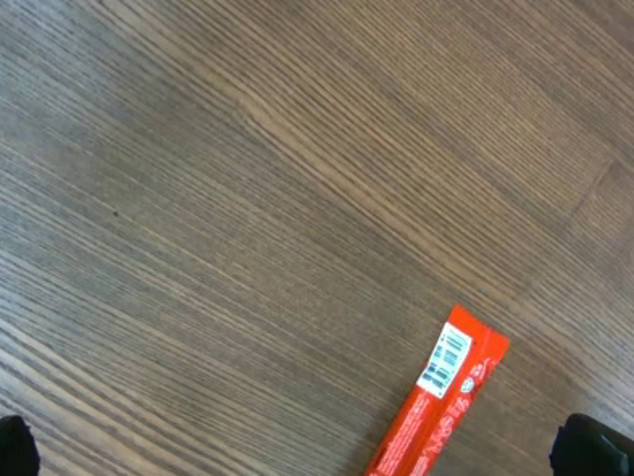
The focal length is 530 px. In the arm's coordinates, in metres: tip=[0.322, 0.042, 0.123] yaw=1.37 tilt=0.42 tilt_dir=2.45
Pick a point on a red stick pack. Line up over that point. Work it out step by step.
Red stick pack: pixel (470, 347)
Going straight down, the gripper lands at: (232, 307)
Error right in the picture ≈ 0.115 m
Error up in the picture ≈ -0.022 m
Picture right, in the arm's axes = (cos(yaw), sin(yaw)) = (cos(1.37), sin(1.37)) = (0.199, 0.980)
Picture up, in the arm's axes = (-sin(yaw), cos(yaw)) = (-0.980, 0.199)
Move = error right × picture right + error up × picture up = 0.115 × (0.199, 0.980) + (-0.022) × (-0.980, 0.199) = (0.044, 0.108) m
Target = tip + move = (0.322, 0.042) + (0.044, 0.108) = (0.366, 0.150) m
Distance to move = √(0.044² + 0.108²) = 0.117 m
Lined up before the move (within 0.02 m)? 0.117 ≥ 0.02, so no
